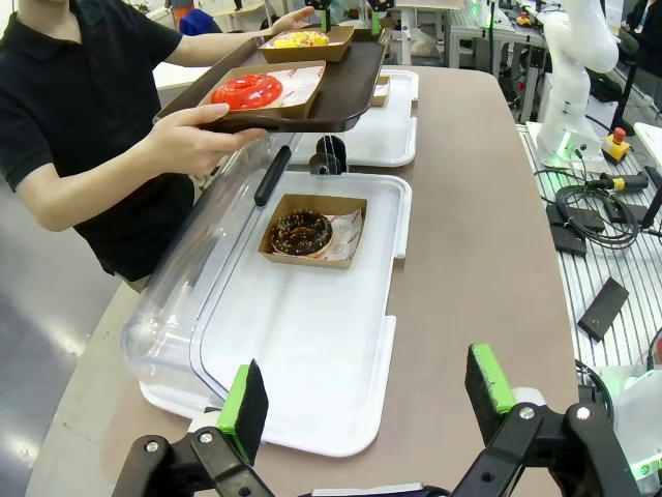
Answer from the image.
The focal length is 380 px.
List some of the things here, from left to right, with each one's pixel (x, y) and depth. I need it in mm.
clear plastic cover: [155, 342], 298 mm
red donut: [247, 91], 443 mm
yellow donut: [299, 38], 564 mm
brown cardboard tray: [301, 110], 425 mm
chocolate donut: [308, 233], 559 mm
white plastic tray: [321, 341], 467 mm
brown cardboard tray: [326, 205], 606 mm
brown cardboard tray: [340, 35], 584 mm
brown cardboard tray: [384, 82], 913 mm
white plastic tray: [385, 137], 753 mm

